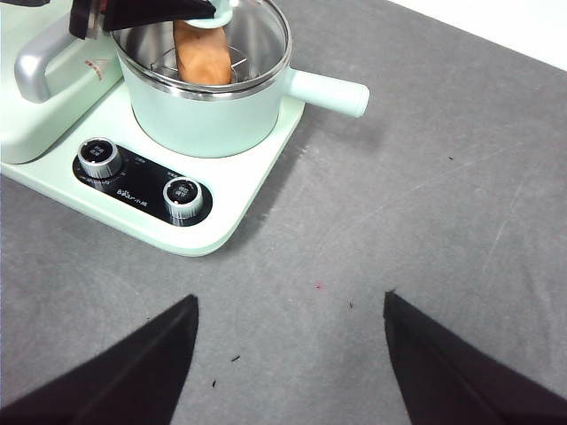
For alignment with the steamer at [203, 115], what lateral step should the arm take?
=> Left: 7.6 centimetres.
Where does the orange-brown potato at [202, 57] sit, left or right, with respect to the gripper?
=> Left.
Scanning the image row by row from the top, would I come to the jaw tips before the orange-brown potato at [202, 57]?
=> No.
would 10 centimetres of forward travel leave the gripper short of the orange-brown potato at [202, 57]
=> Yes.
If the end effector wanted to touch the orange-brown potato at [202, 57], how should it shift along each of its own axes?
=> Left: 7.9 centimetres; up: 7.1 centimetres; forward: 28.0 centimetres.
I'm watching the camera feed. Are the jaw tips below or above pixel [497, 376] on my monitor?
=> Above.
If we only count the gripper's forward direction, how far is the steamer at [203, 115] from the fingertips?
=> Approximately 24.7 centimetres.
